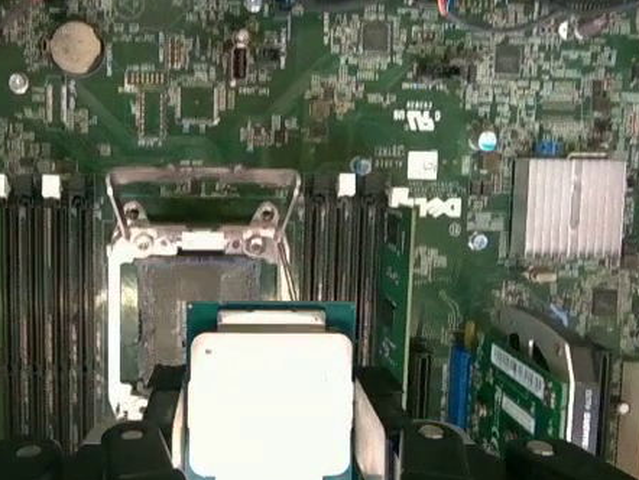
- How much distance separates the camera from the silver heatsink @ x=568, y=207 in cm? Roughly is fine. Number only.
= 24
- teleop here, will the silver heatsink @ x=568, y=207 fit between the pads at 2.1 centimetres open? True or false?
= False.
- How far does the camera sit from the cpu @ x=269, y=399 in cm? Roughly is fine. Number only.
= 14
